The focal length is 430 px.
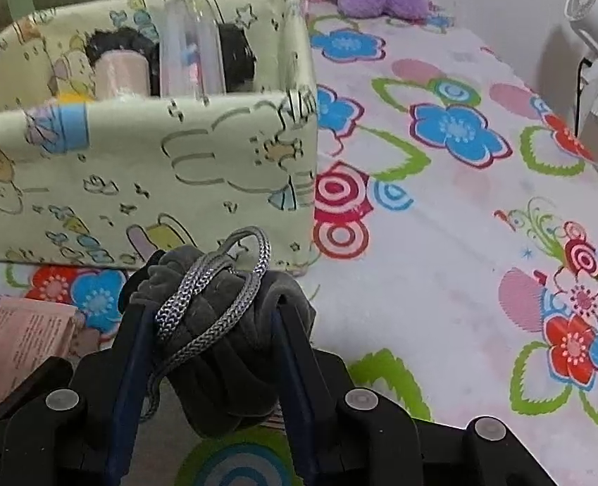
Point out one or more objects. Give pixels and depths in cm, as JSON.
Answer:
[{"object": "pink packet", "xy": [20, 342], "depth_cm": 13.3}]

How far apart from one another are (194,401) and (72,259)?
121 millimetres

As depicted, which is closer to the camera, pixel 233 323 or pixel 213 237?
pixel 233 323

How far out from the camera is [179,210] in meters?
0.17

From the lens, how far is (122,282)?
204mm

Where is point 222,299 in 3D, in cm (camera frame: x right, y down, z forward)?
(-2.2, 1.7, 12.4)

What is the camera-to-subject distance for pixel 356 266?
0.711 feet

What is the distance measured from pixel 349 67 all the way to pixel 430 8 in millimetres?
258

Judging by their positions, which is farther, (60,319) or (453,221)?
(453,221)

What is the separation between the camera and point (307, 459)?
74 mm

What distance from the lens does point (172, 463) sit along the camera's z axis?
14.7 cm

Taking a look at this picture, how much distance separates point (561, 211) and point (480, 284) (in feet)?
0.32

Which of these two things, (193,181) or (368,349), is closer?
(193,181)

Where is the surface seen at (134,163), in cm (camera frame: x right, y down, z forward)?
(-6.1, -3.0, 15.2)

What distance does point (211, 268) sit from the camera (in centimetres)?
12.8

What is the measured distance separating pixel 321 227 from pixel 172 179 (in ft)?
0.32

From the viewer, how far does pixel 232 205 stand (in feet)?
0.56

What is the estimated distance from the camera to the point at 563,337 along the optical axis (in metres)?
0.19
